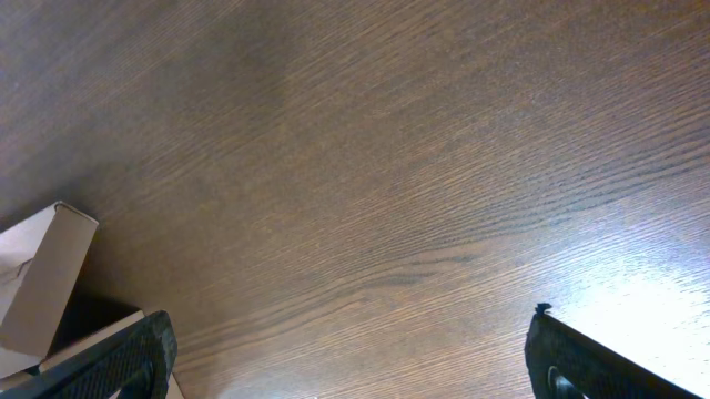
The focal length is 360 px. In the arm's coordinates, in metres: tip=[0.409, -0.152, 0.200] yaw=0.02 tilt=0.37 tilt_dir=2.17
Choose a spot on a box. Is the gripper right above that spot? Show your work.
Box: pixel (46, 243)
Spot straight below the gripper: (406, 211)
Error right in the picture ≈ -0.304 m
Error up in the picture ≈ -0.031 m
Picture right, in the arm's axes = (cos(yaw), sin(yaw)) = (cos(0.02), sin(0.02)) = (1.000, 0.020)
Picture up, in the arm's axes = (-sin(yaw), cos(yaw)) = (-0.020, 1.000)
Move = error right × picture right + error up × picture up = -0.304 × (1.000, 0.020) + (-0.031) × (-0.020, 1.000) = (-0.303, -0.037) m
New position = tip + move = (0.409, -0.152) + (-0.303, -0.037) = (0.106, -0.189) m
Length of the move = √((-0.303)² + (-0.037)²) = 0.305 m
Lined up (within 0.02 m)? 0.305 ≥ 0.02, so no
